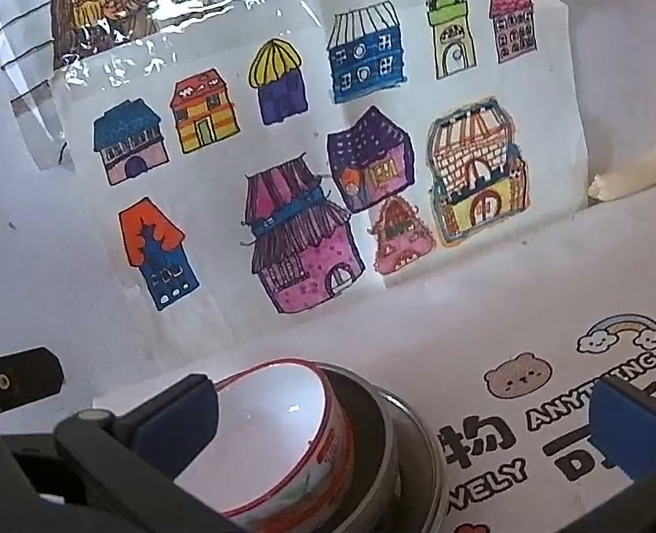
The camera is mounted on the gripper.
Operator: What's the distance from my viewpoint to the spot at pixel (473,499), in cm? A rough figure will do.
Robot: 26cm
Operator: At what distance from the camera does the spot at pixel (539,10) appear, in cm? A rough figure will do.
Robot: 38cm
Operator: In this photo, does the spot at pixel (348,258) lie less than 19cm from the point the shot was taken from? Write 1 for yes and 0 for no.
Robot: 0
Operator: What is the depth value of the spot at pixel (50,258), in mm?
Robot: 380mm
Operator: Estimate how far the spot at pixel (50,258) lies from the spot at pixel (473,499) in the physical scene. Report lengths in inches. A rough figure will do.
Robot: 12in
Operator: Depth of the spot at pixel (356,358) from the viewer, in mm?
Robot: 380mm
